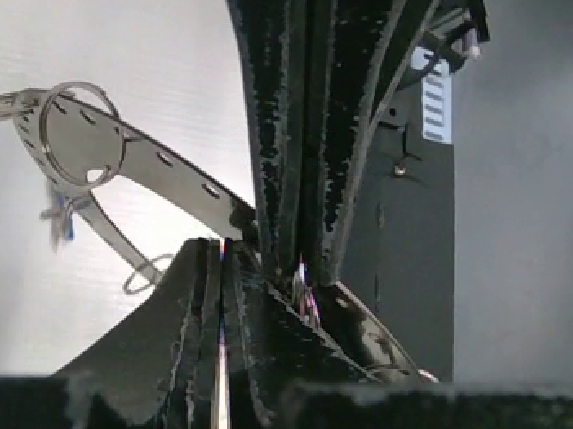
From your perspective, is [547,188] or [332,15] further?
[547,188]

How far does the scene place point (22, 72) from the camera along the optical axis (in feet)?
1.26

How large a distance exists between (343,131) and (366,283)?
38.9 cm

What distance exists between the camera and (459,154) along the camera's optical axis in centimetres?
54.8

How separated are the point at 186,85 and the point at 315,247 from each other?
0.34m

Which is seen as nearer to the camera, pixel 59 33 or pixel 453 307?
pixel 59 33

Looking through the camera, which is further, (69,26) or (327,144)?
(69,26)

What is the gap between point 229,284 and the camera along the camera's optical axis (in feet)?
0.38

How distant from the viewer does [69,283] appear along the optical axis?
38.2 centimetres

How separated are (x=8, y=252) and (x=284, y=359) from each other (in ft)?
1.05

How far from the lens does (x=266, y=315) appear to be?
99 millimetres

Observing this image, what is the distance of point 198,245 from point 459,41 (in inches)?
18.90

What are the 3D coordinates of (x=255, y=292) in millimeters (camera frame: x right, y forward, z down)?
(-5, 109, 12)

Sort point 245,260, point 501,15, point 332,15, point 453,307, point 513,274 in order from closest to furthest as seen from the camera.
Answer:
point 332,15, point 245,260, point 453,307, point 513,274, point 501,15

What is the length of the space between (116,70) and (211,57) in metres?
0.07

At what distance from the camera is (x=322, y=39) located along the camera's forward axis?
94 mm

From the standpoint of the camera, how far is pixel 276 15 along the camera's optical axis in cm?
9.2

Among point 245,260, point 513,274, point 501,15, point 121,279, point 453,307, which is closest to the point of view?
point 245,260

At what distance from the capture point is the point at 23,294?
1.209 feet

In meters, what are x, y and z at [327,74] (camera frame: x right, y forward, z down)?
(0.005, 0.097, -0.019)

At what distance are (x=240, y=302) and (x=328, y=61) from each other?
3.7 cm

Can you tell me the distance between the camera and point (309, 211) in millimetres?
111

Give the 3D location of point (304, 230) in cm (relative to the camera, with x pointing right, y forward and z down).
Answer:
(0.3, 11.4, 0.3)
